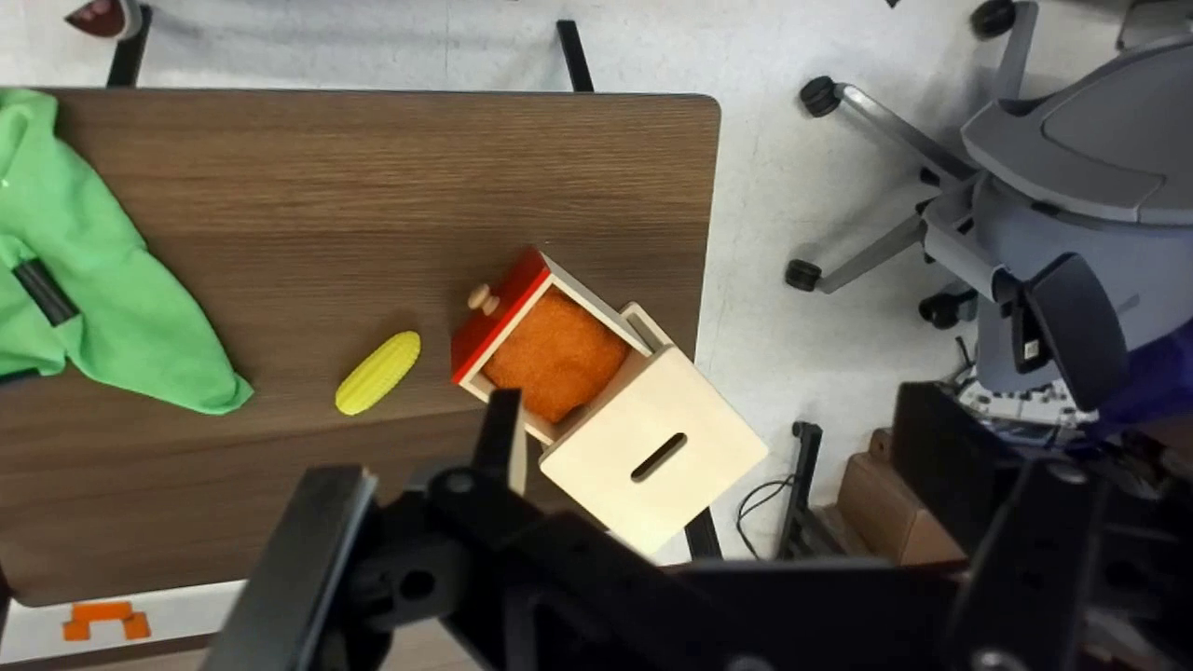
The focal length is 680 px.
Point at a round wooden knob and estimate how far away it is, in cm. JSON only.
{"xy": [482, 301], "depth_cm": 54.5}
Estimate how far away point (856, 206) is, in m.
1.55
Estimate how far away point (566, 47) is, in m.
1.25
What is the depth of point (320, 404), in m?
0.61
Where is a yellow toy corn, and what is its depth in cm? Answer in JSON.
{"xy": [383, 369], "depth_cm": 58.1}
